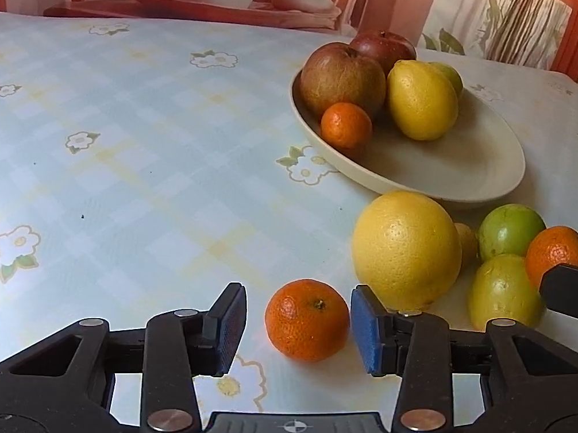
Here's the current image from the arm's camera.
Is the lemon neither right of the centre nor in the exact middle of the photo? no
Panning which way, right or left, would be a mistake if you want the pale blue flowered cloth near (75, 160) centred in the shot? right
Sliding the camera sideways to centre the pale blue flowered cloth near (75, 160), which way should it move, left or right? left
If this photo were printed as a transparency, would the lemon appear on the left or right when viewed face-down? left
